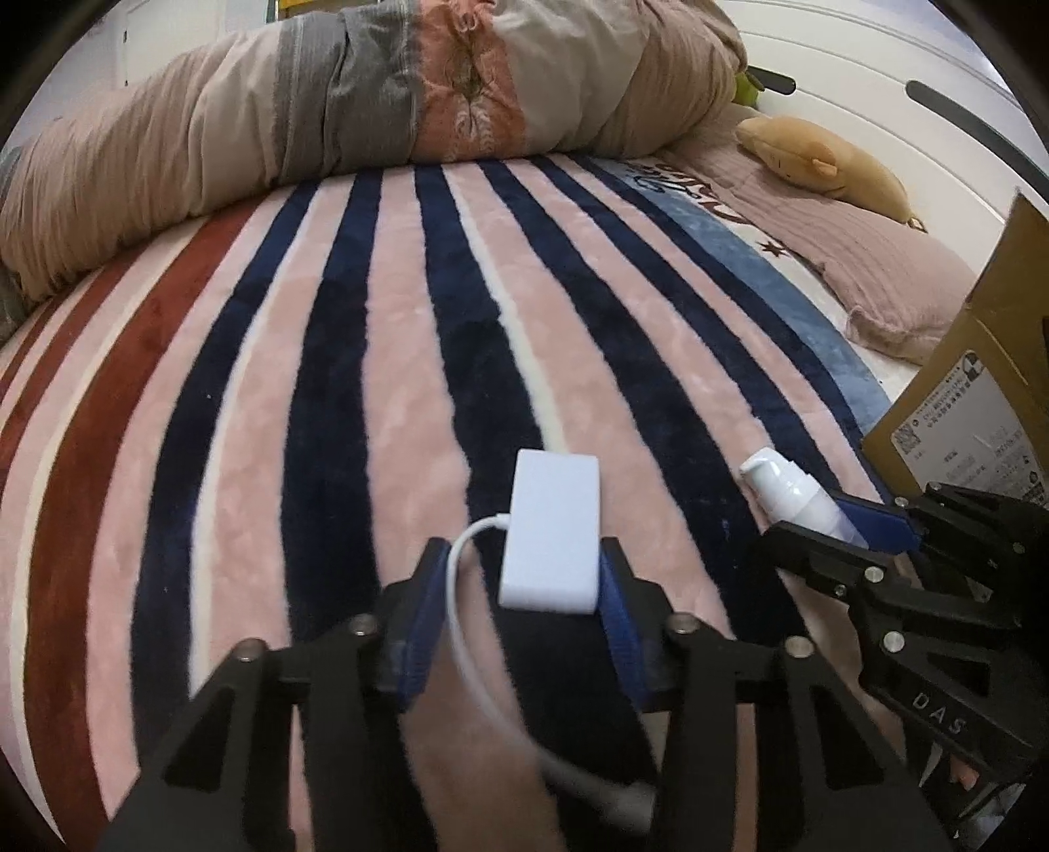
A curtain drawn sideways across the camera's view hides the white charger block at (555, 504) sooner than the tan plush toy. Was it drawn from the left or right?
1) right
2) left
2
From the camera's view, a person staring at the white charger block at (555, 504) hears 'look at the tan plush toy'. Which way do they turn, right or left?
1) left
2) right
2
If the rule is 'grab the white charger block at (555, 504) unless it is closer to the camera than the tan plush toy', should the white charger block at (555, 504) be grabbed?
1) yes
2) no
2
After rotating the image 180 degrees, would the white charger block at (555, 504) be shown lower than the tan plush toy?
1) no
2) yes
1
